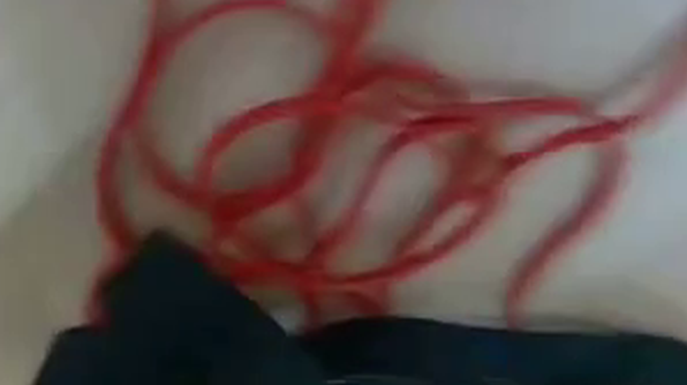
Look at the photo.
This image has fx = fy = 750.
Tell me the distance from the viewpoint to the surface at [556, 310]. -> 16.1 cm
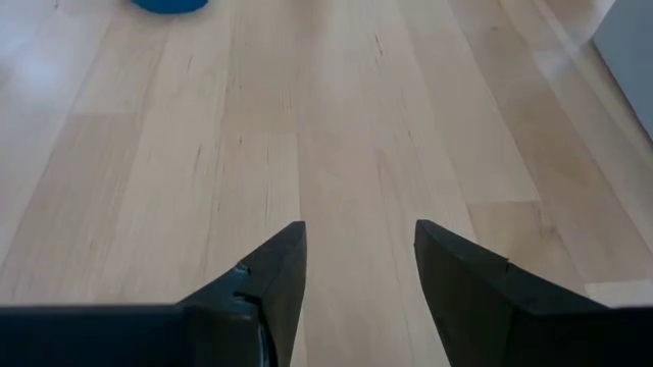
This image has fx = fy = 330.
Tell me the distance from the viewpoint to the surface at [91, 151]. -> 19.1 cm
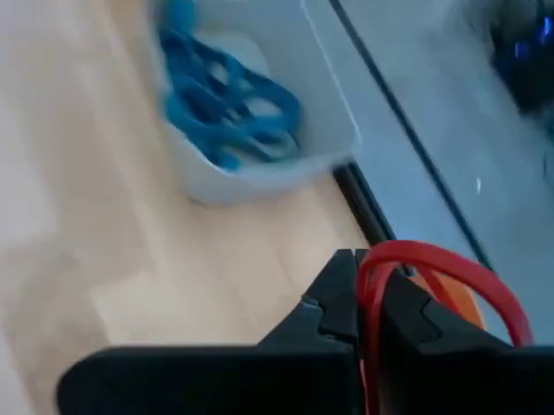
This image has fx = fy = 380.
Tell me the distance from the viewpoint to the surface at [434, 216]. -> 163.9 cm
